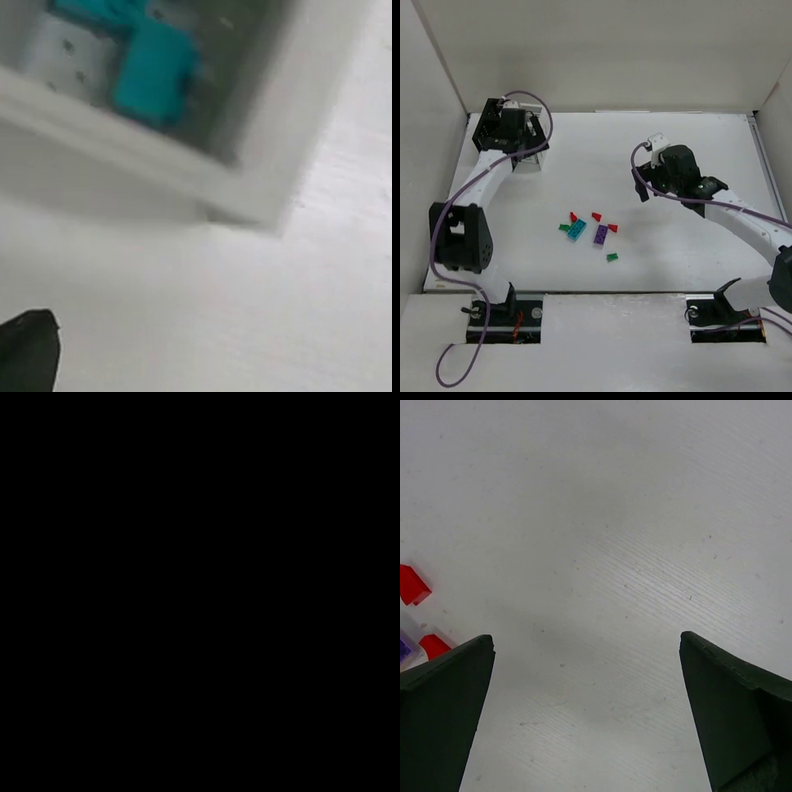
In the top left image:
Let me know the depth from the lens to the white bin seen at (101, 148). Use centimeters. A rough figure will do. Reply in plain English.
In this image, the depth of the white bin seen at (101, 148) is roughly 16 centimeters.
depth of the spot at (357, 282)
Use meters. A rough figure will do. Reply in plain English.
Looking through the camera, the spot at (357, 282) is about 0.30 meters away.
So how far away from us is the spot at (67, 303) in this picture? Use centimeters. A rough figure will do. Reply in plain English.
The distance from the camera to the spot at (67, 303) is 29 centimeters.
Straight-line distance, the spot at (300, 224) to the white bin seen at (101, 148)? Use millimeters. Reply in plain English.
The 3D distance between the spot at (300, 224) and the white bin seen at (101, 148) comes to 155 millimeters.
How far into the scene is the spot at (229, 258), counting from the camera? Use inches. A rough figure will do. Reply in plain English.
From where the picture was taken, the spot at (229, 258) is about 12 inches away.
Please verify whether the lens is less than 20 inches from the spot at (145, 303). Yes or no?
Yes.
